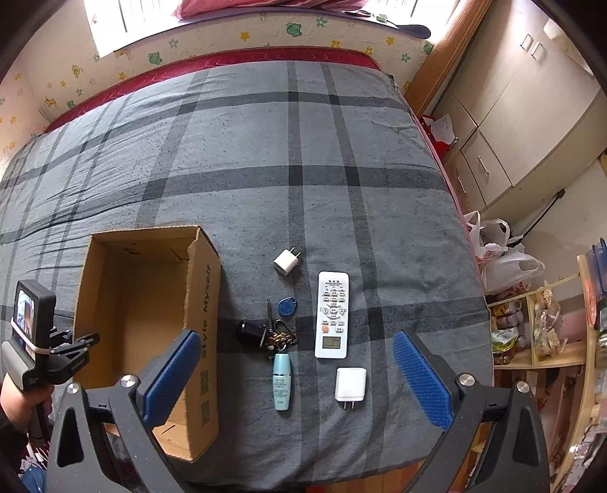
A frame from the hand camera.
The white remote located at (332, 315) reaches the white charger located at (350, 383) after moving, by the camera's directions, 2.5 cm right, 9.8 cm down and 3.9 cm back.
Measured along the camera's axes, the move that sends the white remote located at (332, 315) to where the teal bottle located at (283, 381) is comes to 7.3 cm left, 9.0 cm down and 4.1 cm back.
